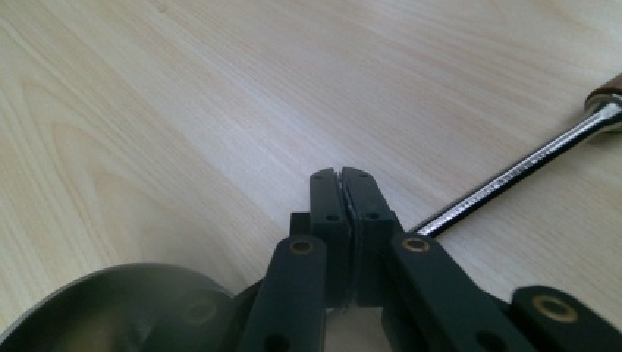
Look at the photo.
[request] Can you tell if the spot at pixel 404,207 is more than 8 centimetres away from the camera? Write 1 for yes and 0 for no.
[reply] 1
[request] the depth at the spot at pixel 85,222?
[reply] approximately 13.2 centimetres
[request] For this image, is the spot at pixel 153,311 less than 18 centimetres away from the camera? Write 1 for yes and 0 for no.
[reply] 1
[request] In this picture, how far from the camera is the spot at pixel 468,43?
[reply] approximately 13.5 centimetres
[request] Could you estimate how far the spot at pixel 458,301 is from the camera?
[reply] approximately 5.3 centimetres
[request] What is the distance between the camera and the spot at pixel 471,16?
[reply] approximately 14.0 centimetres
